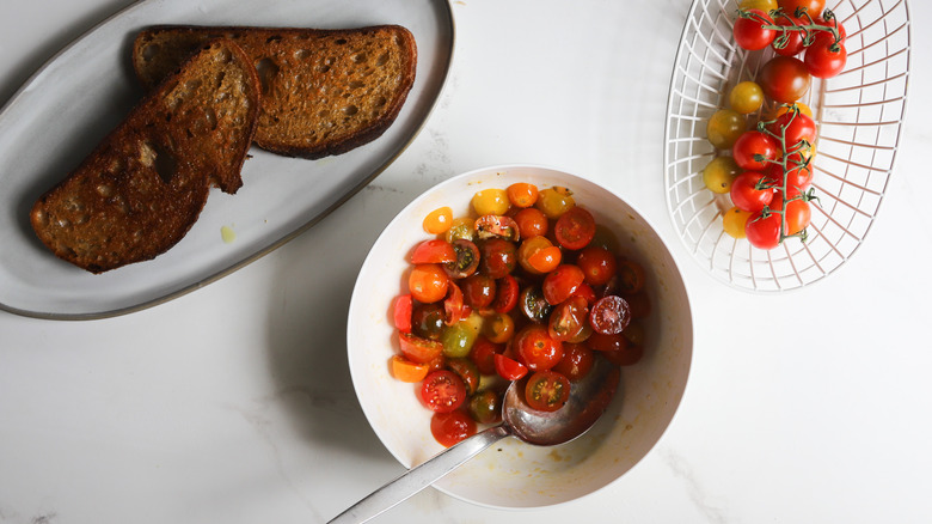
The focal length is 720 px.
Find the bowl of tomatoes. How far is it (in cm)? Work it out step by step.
Location: (519, 323)
Endpoints: (349, 328), (691, 330)
Size in pixels = sqrt((691 - 349)^2 + (330 - 328)^2) = 342 px
Actual size ≈ 20.8 cm
Depth = focal length * actual size / size in pixels = 720 * 20.8 / 342 = 43.8 cm
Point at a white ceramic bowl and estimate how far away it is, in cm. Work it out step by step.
Location: (512, 456)
Endpoints: (349, 315), (681, 396)
Size in pixels = sqrt((681 - 349)^2 + (396 - 315)^2) = 342 px
Actual size ≈ 20.6 cm
Depth = focal length * actual size / size in pixels = 720 * 20.6 / 342 = 43.4 cm
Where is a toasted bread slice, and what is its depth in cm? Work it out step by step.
Location: (305, 80)
Endpoints: (133, 52), (405, 97)
Size in pixels = sqrt((405 - 133)^2 + (97 - 52)^2) = 276 px
Actual size ≈ 17.5 cm
Depth = focal length * actual size / size in pixels = 720 * 17.5 / 276 = 45.7 cm
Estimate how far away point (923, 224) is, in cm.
48.1
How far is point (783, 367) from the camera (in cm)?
48.2
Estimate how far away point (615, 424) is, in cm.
44.8
